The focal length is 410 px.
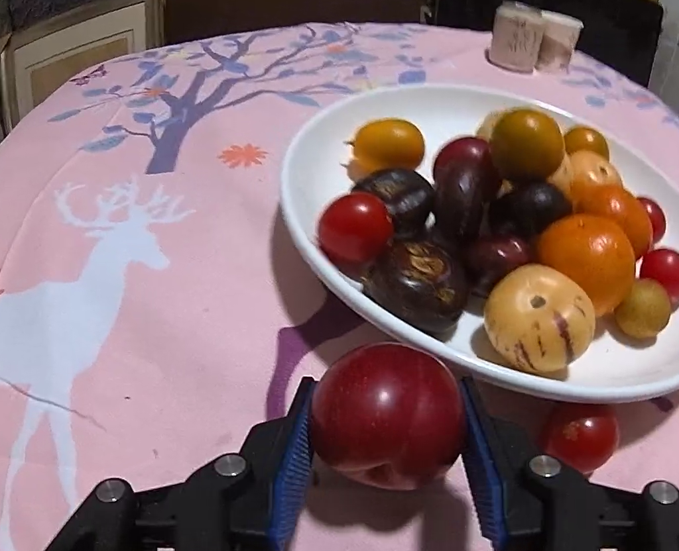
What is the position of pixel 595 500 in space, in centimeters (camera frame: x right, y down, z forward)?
(4.7, 4.3, 5.7)

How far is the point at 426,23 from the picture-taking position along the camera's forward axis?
115.9 centimetres

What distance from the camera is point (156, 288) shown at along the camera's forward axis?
0.592 ft

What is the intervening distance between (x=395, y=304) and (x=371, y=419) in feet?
0.18

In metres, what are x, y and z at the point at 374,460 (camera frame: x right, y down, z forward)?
(0.008, 0.044, 0.090)

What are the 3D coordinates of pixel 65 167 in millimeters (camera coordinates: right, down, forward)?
(-218, -85, 260)

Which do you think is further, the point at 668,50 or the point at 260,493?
the point at 668,50

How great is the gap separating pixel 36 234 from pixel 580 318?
0.28 m

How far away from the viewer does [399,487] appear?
0.320 ft

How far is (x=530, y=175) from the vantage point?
0.545ft

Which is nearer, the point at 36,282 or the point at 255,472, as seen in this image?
the point at 255,472

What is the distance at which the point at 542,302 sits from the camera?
12.3 cm

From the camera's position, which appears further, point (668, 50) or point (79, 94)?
point (668, 50)

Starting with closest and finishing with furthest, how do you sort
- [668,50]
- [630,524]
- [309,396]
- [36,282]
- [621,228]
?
1. [630,524]
2. [309,396]
3. [621,228]
4. [36,282]
5. [668,50]

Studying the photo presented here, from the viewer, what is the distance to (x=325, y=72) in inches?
15.57

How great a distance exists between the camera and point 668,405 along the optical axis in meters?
0.13

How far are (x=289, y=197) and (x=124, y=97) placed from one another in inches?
13.40

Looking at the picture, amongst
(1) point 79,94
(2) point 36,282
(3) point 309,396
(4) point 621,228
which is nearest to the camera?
(3) point 309,396

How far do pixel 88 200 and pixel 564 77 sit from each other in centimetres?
56.1

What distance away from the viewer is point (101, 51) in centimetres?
97.8

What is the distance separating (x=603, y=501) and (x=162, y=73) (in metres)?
0.52

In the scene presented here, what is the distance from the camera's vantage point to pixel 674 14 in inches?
37.66

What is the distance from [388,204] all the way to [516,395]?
0.317ft
